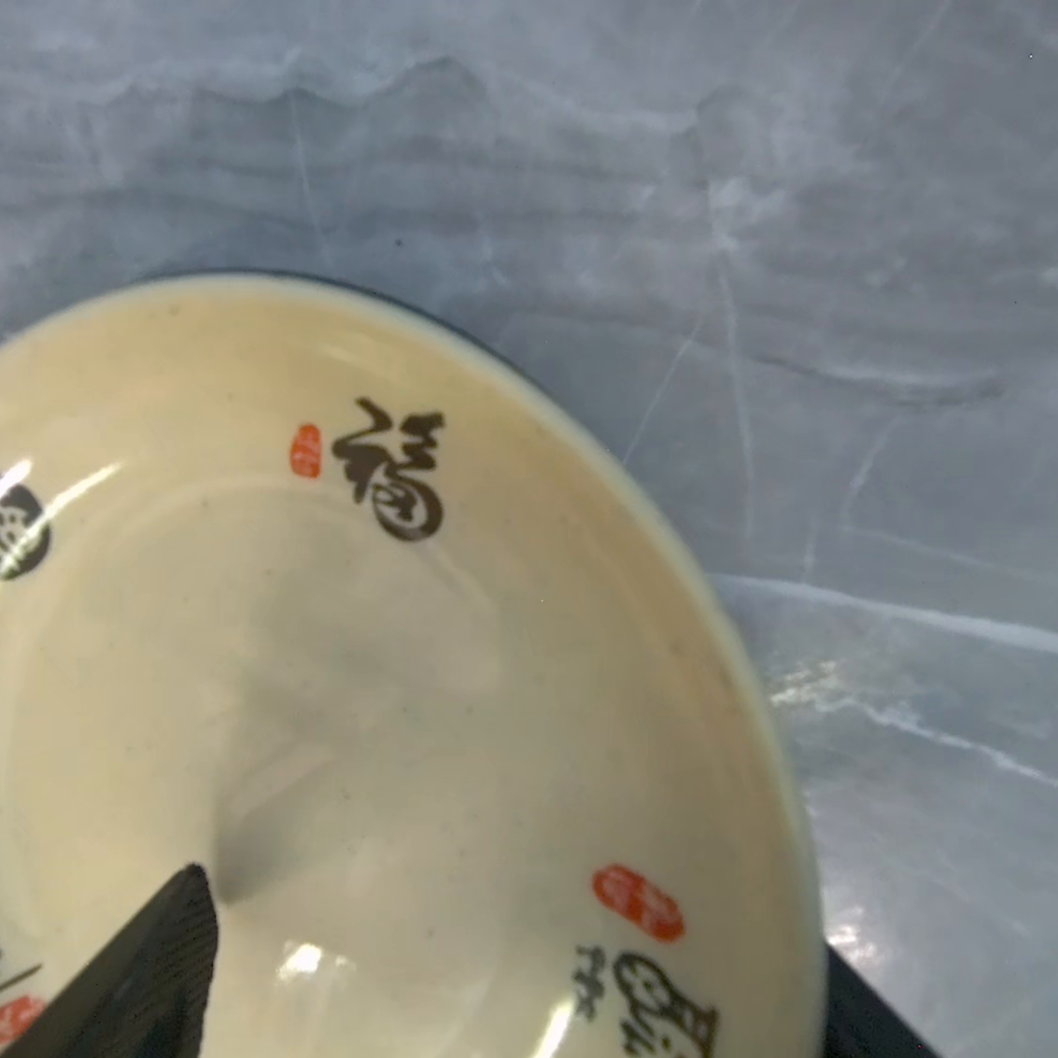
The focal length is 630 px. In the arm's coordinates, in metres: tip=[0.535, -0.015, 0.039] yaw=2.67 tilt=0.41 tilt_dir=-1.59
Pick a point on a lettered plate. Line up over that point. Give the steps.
Lettered plate: at (279, 631)
Spot straight below the gripper: (490, 819)
Gap right in the picture ~ -0.032 m
Gap up in the picture ~ 0.036 m
Picture right, in the arm's axes = (cos(yaw), sin(yaw)) = (cos(2.67), sin(2.67)) = (-0.891, 0.454)
Picture up, in the arm's axes = (-sin(yaw), cos(yaw)) = (-0.454, -0.891)
Move = gap right * picture right + gap up * picture up = -0.032 * (-0.891, 0.454) + 0.036 * (-0.454, -0.891) = (0.012, -0.047) m
Goal = tip + move = (0.535, -0.015) + (0.012, -0.047) = (0.547, -0.062) m
Distance to move = sqrt(0.012**2 + (-0.047)**2) = 0.049 m
Lined up to begin with (within 0.02 m)? 0.049 >= 0.02, so no
